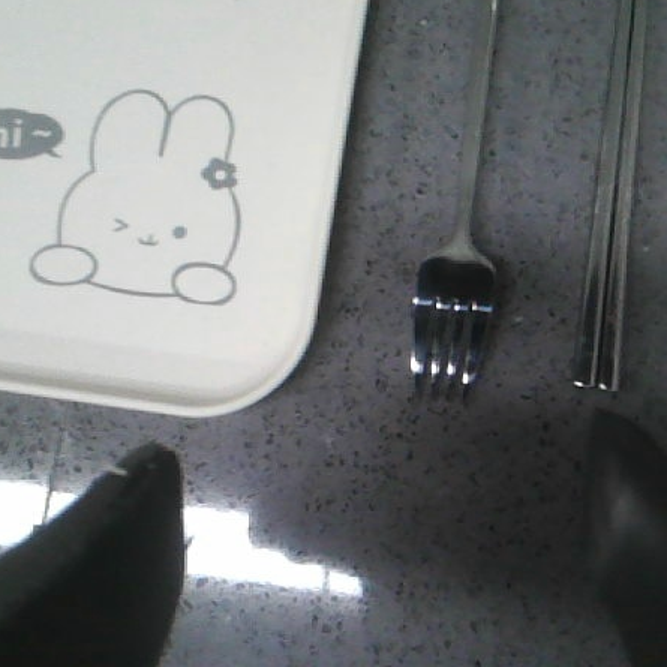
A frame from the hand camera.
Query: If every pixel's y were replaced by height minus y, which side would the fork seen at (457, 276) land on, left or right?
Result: right
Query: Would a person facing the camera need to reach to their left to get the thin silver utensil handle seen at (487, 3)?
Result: yes
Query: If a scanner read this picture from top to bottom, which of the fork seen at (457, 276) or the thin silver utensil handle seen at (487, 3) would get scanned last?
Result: the fork
